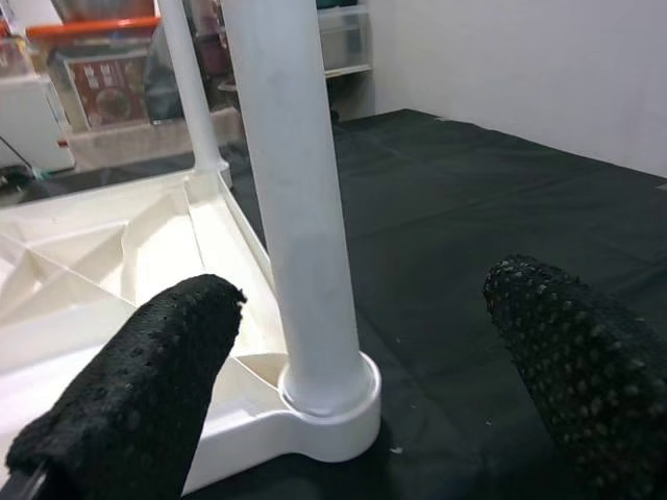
> Tell me the distance from the camera to the spot at (300, 78). A rough figure will do.
165 millimetres
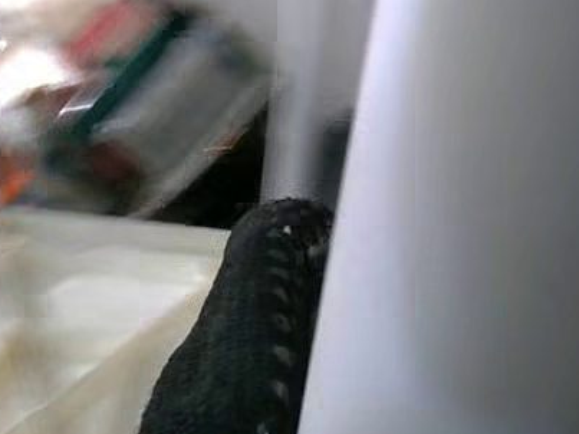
> Tell me the distance from the camera to the white leg @ (552, 203). A rough figure will do.
60 millimetres
